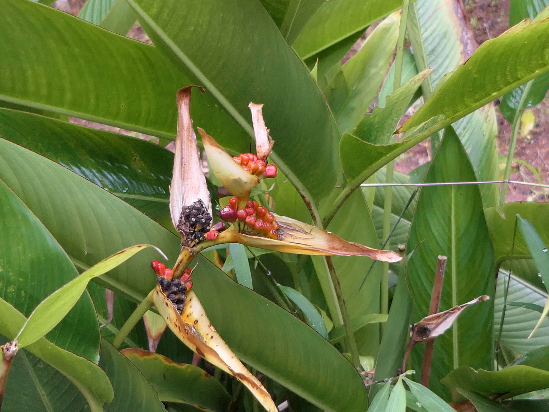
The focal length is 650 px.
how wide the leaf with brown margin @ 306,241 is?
2.9 centimeters
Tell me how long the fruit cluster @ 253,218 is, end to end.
Around 6.0 centimeters, longest side.
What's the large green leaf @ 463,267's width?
11.7 centimeters or so.
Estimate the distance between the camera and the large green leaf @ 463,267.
Its depth is about 90.3 centimeters.
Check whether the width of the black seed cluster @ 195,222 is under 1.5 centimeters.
no
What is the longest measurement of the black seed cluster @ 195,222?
It measures roughly 4.4 centimeters.
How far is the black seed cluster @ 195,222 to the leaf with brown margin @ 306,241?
It's about 11.0 centimeters.
